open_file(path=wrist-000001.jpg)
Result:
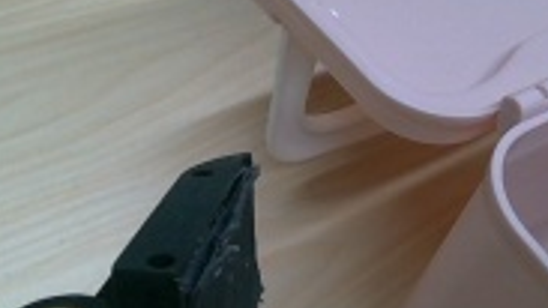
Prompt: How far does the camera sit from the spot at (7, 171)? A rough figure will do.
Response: 0.29 meters.

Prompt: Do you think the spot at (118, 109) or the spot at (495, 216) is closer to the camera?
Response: The spot at (495, 216).

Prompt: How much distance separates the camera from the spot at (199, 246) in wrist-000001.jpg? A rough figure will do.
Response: 0.08 meters.

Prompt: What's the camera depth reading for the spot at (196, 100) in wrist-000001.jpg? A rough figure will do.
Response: 0.33 meters.

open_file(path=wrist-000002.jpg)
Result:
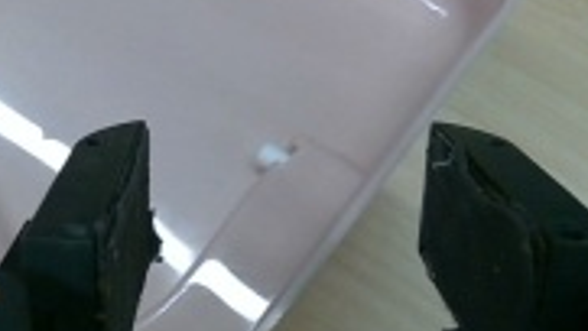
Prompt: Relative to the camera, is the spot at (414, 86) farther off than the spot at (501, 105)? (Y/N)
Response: N.

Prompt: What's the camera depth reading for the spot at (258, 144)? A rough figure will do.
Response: 0.17 meters.

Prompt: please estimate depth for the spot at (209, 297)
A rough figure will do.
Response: 0.14 meters.

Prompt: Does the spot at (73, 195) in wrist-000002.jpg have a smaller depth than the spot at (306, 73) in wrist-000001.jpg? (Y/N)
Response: Y.

